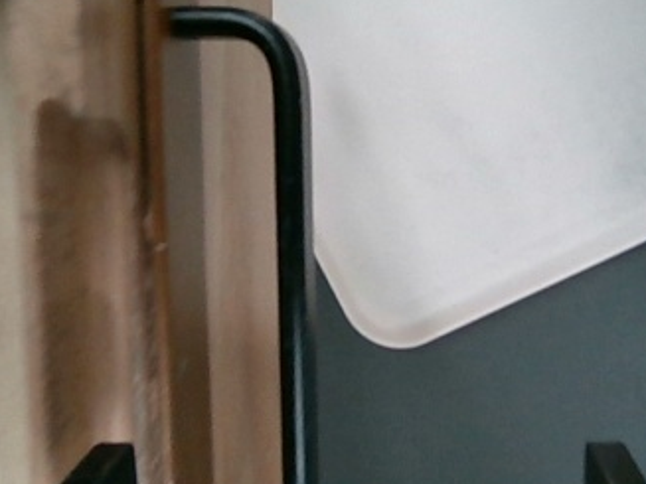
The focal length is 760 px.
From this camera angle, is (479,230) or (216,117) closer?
(216,117)

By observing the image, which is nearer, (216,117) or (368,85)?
(216,117)

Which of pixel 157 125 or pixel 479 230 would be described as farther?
pixel 479 230

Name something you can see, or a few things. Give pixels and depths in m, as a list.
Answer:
- handle [293, 295]: 0.176 m

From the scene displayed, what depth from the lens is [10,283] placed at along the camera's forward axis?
11.79 inches

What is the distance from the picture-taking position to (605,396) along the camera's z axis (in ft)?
1.418

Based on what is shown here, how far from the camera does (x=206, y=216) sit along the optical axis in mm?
208

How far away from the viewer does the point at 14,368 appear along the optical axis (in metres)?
0.304

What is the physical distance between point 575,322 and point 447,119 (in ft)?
0.453

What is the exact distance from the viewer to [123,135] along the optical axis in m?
0.167

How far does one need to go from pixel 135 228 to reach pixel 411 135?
0.279 m

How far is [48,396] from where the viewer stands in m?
0.154

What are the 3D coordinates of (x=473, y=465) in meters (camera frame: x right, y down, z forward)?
(0.090, 0.134, 0.458)

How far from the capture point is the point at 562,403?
17.27 inches

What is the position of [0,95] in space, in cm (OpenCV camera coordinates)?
(-11.8, -5.4, 28.9)

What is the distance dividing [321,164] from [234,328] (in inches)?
8.76

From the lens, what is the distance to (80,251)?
158 mm
